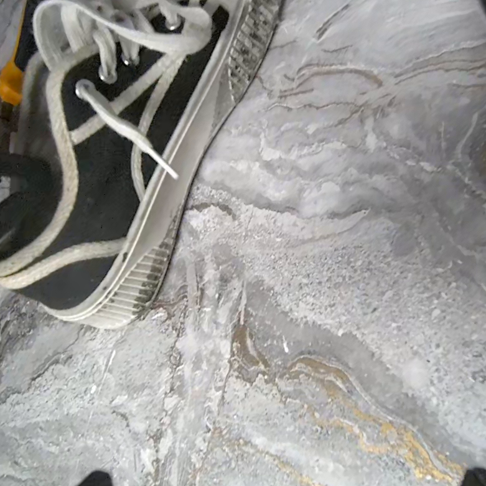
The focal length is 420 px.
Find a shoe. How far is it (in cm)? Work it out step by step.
Position in the image: (141, 72)
Edges: (37, 55), (213, 135)
Size in the image = √((213 − 37)² + (135 − 55)²) = 193 px
Physical size ≈ 10.5 cm
Depth = focal length × physical size ÷ size in the image = 420 × 10.5 ÷ 193 = 22.8 cm
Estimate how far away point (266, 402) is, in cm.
21.9
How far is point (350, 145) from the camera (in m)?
0.22
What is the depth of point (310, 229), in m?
0.22
